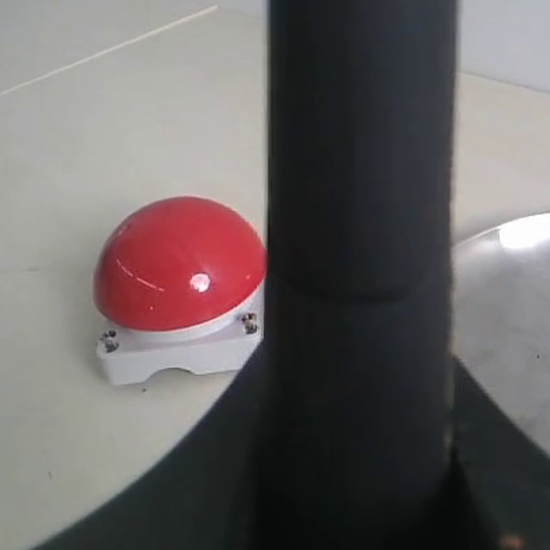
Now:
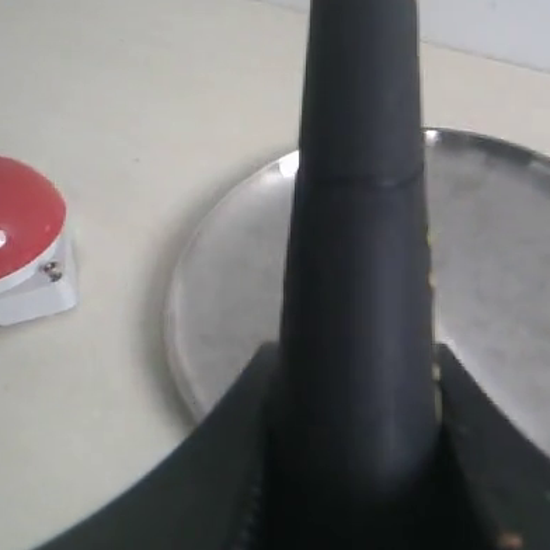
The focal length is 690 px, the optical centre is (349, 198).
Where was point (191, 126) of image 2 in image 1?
hidden
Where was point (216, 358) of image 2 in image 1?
hidden
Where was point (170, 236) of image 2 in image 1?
hidden
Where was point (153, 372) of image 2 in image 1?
hidden
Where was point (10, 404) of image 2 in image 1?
hidden
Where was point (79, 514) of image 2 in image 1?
out of view
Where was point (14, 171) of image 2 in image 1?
[224, 216]
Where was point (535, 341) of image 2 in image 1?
out of view
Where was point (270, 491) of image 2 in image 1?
on the gripper
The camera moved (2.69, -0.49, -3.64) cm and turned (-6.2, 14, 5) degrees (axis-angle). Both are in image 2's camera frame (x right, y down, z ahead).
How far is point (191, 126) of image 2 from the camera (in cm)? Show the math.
Same point in image 1: hidden, so can't triangulate
Depth: about 50.4 cm
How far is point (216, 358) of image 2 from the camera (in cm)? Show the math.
Same point in image 1: hidden, so can't triangulate
Depth: about 34.6 cm
